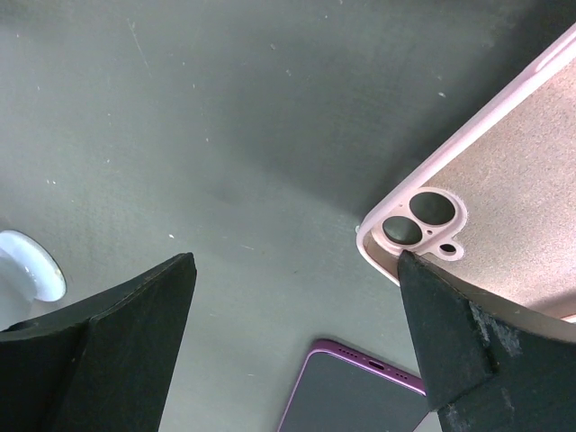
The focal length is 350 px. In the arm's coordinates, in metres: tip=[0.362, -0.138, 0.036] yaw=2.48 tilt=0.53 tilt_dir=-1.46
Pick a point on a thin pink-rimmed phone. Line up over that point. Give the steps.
Thin pink-rimmed phone: at (345, 391)
Where the gripper would land: (311, 238)
Offset right in the image ≈ 0.022 m
Offset up in the image ≈ -0.095 m
Image right, in the arm's axes = (cos(yaw), sin(yaw)) = (cos(2.48), sin(2.48)) = (-0.789, 0.614)
Image up, in the arm's axes = (-sin(yaw), cos(yaw)) = (-0.614, -0.789)
Move = offset right × image right + offset up × image up = 0.022 × (-0.789, 0.614) + (-0.095) × (-0.614, -0.789) = (0.041, 0.088) m
Target = tip + move = (0.362, -0.138) + (0.041, 0.088) = (0.403, -0.050) m
Length of the move = √(0.041² + 0.088²) = 0.097 m
Already lined up (within 0.02 m)? 0.097 ≥ 0.02, so no
